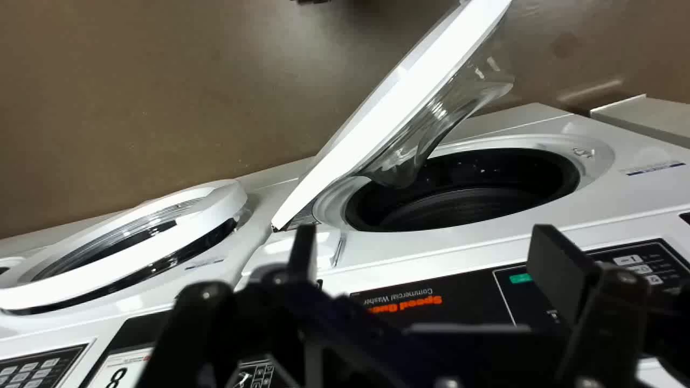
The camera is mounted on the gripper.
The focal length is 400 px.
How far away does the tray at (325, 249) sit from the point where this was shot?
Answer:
Approx. 0.55 metres
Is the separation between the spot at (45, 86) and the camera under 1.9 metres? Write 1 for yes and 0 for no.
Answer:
1
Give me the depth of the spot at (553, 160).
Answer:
Approx. 0.79 metres
